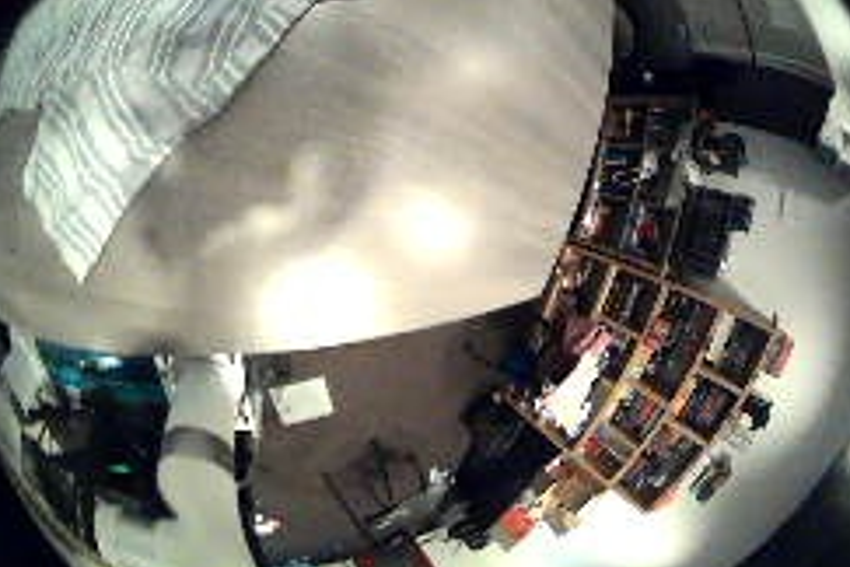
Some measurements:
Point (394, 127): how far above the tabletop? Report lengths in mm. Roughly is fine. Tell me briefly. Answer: Measured up from the tabletop, point (394, 127) is at 0 millimetres.
